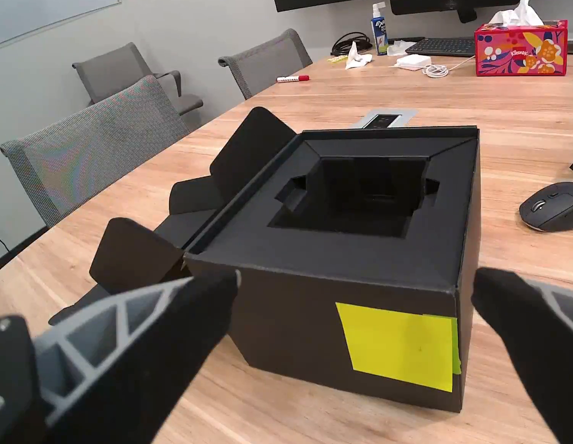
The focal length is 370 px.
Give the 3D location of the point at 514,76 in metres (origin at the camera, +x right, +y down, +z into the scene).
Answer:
(0.566, -0.362, 0.807)

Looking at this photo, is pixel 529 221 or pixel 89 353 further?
pixel 529 221

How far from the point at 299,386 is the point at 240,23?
1978 mm

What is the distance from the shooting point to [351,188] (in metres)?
0.406

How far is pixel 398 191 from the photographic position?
1.246 feet

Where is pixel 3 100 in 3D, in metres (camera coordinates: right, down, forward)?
(-1.659, -0.658, 2.047)

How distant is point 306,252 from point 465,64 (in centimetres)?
98.9

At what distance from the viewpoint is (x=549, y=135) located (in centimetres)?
55.9

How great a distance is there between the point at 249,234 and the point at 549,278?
0.314 m

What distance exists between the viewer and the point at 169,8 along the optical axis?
2.161 m

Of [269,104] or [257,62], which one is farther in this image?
[257,62]

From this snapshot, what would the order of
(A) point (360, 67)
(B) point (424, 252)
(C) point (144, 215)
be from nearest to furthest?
(B) point (424, 252), (C) point (144, 215), (A) point (360, 67)

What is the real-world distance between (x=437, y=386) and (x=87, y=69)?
2622 mm

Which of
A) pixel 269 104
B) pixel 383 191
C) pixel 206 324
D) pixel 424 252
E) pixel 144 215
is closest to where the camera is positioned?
pixel 206 324

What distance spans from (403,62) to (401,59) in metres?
0.039

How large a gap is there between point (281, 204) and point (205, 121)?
95.54 inches

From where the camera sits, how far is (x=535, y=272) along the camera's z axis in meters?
0.364

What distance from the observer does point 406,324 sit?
0.234 m

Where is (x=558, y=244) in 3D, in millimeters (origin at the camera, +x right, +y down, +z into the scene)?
(313, 33, 380)

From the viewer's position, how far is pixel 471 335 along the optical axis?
13.23 inches

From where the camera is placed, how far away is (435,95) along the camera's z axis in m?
0.833

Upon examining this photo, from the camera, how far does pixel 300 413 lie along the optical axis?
0.338m

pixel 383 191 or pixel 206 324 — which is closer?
pixel 206 324
